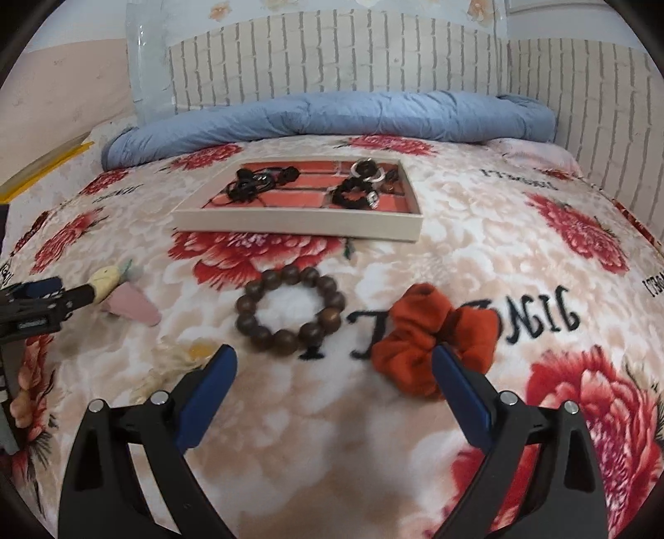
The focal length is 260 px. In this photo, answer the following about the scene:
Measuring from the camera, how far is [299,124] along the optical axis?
2.477 feet

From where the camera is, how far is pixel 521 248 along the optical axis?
0.27 meters

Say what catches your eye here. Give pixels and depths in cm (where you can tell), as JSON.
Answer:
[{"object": "cream tray", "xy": [298, 222], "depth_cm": 28.8}, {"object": "rust-orange scrunchie", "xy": [431, 338], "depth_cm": 15.3}, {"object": "rolled blue quilt", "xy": [332, 116], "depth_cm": 73.7}, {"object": "brick-pattern wall", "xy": [582, 104]}, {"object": "black scrunchie", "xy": [353, 195]}, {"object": "brown bead bracelet", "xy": [291, 308]}]

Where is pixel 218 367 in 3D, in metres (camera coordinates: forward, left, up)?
(0.091, 0.046, -0.039)

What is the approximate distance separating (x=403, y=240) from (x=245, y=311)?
7.57 inches

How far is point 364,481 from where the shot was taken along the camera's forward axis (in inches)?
4.03

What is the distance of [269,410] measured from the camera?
0.14m

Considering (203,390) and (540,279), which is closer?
(203,390)

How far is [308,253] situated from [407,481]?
23.3 centimetres

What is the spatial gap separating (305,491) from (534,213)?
0.51 meters

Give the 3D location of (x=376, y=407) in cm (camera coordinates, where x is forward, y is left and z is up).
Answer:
(14.2, -2.7, -8.4)

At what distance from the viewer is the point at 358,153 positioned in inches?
21.97

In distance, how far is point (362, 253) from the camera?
277mm

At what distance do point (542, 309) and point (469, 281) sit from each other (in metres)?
0.09

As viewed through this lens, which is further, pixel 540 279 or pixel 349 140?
pixel 349 140

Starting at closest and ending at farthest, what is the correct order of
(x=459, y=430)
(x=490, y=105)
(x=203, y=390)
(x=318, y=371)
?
(x=203, y=390) < (x=459, y=430) < (x=318, y=371) < (x=490, y=105)

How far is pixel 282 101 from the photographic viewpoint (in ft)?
2.53

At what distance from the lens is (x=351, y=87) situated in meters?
1.00
